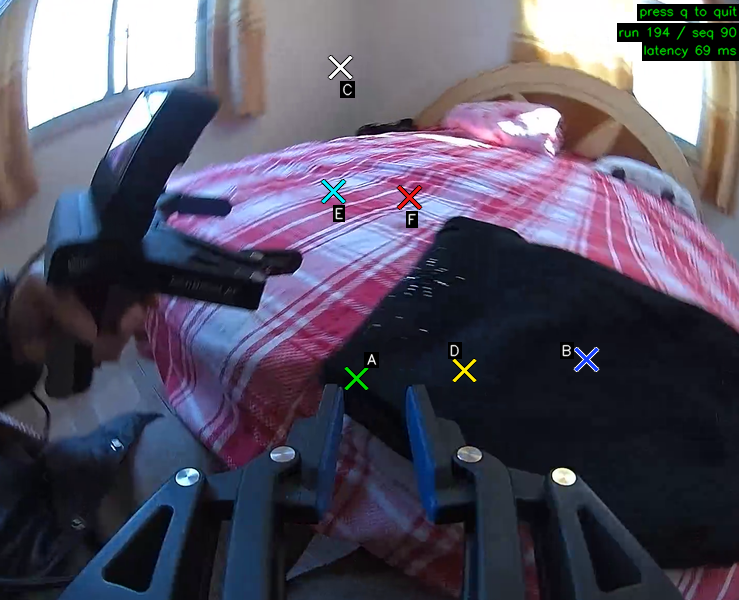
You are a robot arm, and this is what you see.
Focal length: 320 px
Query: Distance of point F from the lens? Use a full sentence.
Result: Seen from the camera, point F lies at a depth of 44.9 cm.
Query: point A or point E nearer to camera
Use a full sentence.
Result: Of the two, point A and point E, the one nearest the camera is point A.
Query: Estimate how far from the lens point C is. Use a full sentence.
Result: Along the camera's viewing axis, point C is 171.6 cm out.
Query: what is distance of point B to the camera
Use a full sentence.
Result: The camera is separated from point B by 12.5 cm.
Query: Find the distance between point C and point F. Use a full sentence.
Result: Point F lies at a distance from point C of about 191.8 cm.
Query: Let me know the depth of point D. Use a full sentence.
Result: The z-distance from the camera to point D is 14.3 cm.
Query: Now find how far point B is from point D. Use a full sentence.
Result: Between point D and point B, the distance is 6.2 cm.
